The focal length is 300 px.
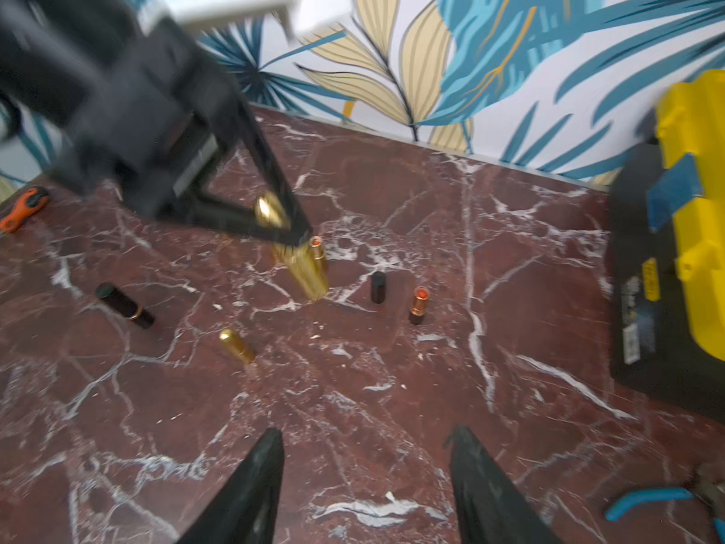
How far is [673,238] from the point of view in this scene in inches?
12.07

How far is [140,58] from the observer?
96 millimetres

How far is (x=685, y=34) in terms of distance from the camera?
1.229 ft

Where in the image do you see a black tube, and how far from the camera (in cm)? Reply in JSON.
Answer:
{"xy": [126, 306], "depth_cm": 36.7}

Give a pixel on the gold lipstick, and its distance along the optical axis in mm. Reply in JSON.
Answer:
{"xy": [306, 273], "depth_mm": 201}

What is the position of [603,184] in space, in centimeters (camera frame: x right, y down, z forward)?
(43.4, -14.6, 54.4)

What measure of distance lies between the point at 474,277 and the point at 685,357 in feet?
0.717

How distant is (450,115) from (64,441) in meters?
0.696

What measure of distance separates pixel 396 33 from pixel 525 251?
386 mm

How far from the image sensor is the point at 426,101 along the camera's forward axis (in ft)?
1.824

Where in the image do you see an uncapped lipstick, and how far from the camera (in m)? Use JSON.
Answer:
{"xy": [419, 303], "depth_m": 0.358}

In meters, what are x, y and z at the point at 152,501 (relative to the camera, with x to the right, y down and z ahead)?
(-0.211, 0.215, 0.311)

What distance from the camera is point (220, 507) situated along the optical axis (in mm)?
66

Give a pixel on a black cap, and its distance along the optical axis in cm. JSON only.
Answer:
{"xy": [379, 288], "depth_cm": 38.7}

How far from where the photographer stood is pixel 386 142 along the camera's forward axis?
0.593 meters

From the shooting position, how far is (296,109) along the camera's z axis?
67.7cm

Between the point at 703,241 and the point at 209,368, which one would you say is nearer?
the point at 703,241

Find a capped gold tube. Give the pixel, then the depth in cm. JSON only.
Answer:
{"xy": [239, 346], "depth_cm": 34.3}

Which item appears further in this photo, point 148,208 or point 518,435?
point 518,435

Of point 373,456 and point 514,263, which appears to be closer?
point 373,456

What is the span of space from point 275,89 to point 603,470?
2.589 ft

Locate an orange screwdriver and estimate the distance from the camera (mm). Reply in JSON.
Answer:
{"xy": [23, 210], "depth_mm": 499}

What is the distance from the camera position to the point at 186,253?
0.468 metres
